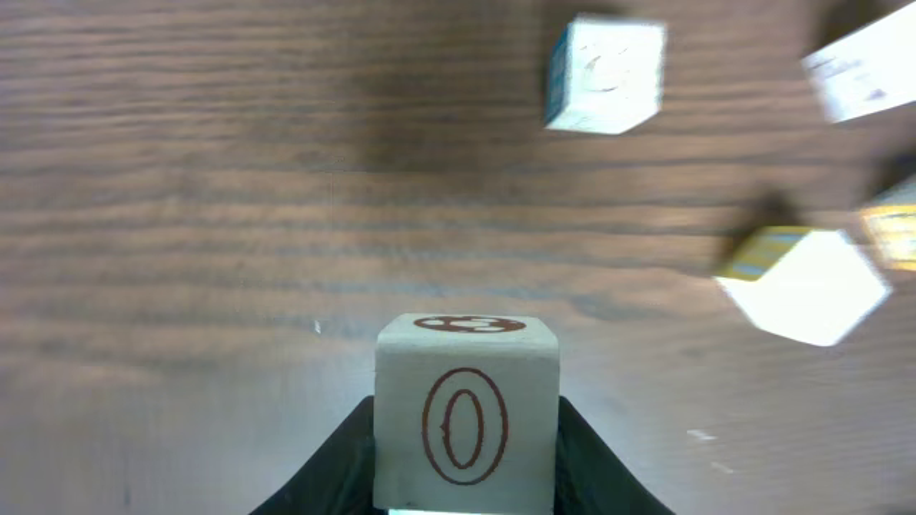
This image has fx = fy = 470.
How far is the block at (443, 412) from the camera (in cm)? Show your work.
Actual span: about 3.1 cm
Opposite edges: (375, 411), (557, 416)
Span in pixels = sqrt((557 - 375)^2 + (416 - 411)^2) = 182 px
Distance from the camera = focal length * actual span / span in pixels = 470 * 3.1 / 182 = 8.0 cm
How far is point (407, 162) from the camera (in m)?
0.184
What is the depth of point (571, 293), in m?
0.190
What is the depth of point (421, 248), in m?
0.186
